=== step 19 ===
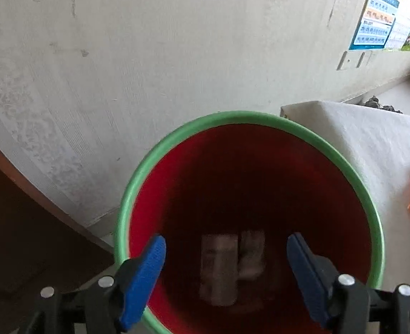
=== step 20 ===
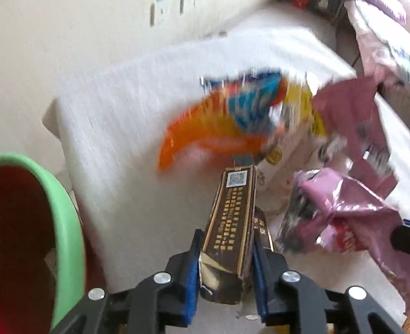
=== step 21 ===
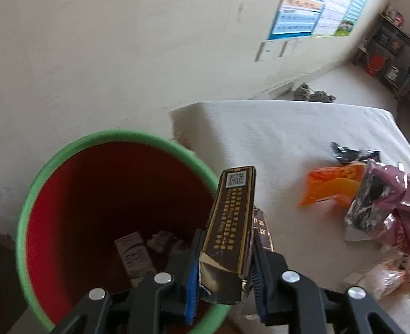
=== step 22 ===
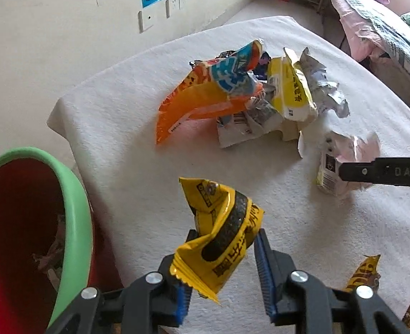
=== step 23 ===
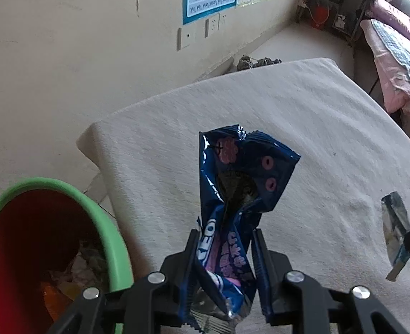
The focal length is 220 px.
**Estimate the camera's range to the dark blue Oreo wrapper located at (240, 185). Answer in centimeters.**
I'd estimate 11.5 cm.

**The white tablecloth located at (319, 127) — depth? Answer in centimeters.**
The depth is 31.1 cm.

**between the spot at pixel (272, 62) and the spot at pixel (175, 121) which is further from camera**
My answer is the spot at pixel (272, 62).

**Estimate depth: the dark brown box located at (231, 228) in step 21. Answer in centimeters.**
Roughly 10.2 cm.

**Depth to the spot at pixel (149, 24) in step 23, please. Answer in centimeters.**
I'd say 51.9 cm.

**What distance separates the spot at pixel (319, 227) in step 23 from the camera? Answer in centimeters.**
Somewhere near 22.1 cm.

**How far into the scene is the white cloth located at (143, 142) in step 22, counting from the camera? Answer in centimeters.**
Approximately 23.6 cm.

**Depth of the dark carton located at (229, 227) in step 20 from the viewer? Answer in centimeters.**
Looks like 10.3 cm.

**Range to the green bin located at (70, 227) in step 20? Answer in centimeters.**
15.6 cm or so.

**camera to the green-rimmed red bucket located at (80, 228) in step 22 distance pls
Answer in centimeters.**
15.7 cm, roughly.

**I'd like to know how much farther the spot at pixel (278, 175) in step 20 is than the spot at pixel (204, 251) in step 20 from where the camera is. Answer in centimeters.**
It's 10.4 cm deeper.

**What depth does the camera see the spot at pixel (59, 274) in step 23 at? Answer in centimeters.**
29.6 cm from the camera.

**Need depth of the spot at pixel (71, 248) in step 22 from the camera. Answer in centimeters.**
About 14.0 cm.

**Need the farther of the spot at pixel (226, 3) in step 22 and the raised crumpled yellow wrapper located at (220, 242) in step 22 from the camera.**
That would be the spot at pixel (226, 3) in step 22.

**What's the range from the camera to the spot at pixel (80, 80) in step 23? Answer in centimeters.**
I'd estimate 43.2 cm.

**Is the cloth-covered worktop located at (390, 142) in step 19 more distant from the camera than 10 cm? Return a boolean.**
True

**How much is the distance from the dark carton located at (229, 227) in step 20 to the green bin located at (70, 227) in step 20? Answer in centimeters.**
approx 13.9 cm

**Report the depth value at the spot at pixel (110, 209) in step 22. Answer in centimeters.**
Maybe 19.6 cm.

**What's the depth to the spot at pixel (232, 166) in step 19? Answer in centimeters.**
It's about 27.8 cm away.

